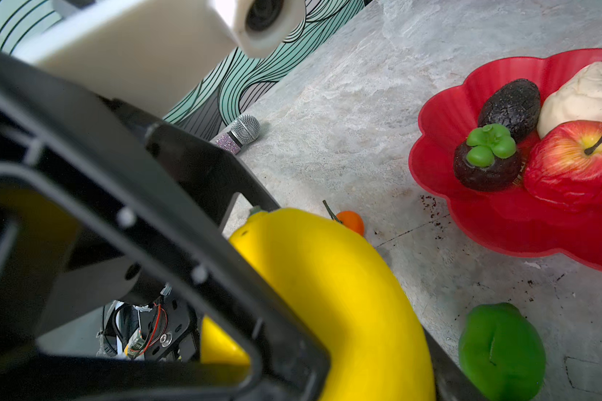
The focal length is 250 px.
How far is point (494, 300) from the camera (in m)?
0.222
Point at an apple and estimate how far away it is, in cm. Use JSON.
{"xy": [578, 163], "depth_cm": 19.5}
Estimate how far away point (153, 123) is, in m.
0.079
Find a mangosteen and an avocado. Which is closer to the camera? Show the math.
Mangosteen: at (488, 163), depth ≈ 23.6 cm
Avocado: at (510, 105), depth ≈ 26.0 cm
Comparison: 23.6 < 26.0
Closer to the camera: mangosteen
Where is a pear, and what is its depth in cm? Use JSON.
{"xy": [586, 98], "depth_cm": 22.6}
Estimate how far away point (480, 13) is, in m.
0.460
